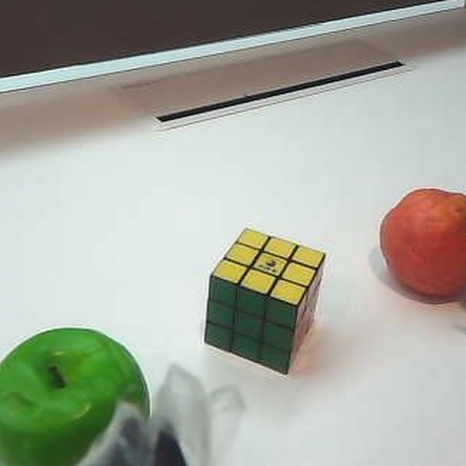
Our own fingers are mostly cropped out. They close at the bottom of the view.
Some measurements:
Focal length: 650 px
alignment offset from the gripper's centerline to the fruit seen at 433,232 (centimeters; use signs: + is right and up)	[15.8, -16.0]
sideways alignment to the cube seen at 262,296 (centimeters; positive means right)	3.8
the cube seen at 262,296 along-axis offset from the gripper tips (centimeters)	23.7
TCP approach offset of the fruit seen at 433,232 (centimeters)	30.6
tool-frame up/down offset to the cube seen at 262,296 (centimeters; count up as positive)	-16.1
